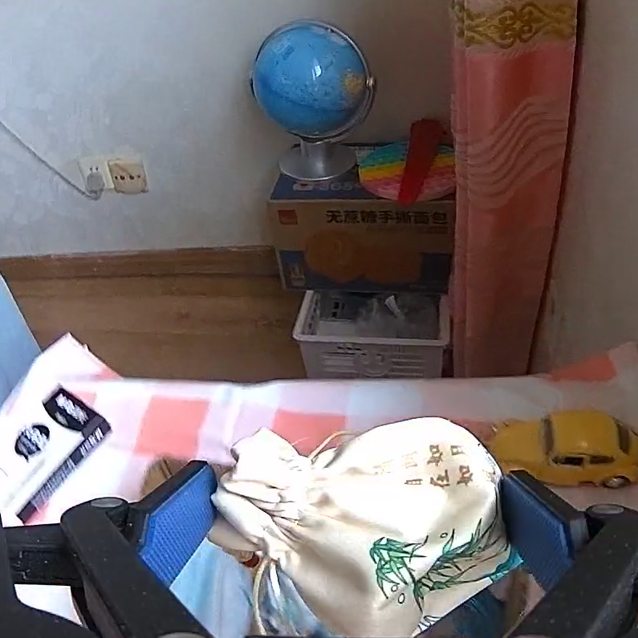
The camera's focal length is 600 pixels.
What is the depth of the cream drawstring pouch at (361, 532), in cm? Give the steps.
Physical size: about 5.8 cm
Edges: (250, 543), (501, 520)
Size in the image = sqrt((501 - 250)^2 + (543 - 520)^2) = 252 px
Depth = focal length * physical size / size in the image = 600 * 5.8 / 252 = 13.8 cm
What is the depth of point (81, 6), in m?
0.98
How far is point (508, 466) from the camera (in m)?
0.39
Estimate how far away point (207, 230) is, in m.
1.37
